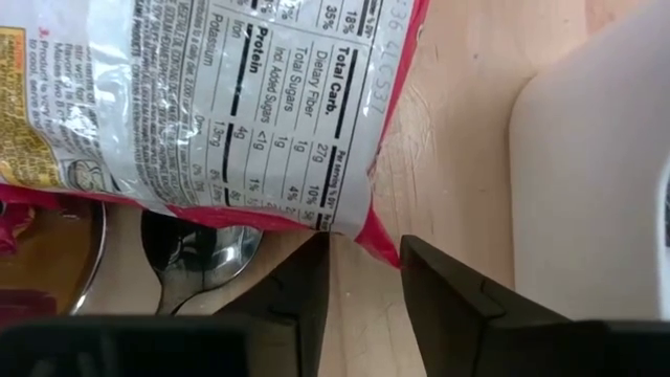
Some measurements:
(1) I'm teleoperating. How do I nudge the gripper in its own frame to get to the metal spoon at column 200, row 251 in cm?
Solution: 5.4cm left, 0.1cm down, 0.0cm back
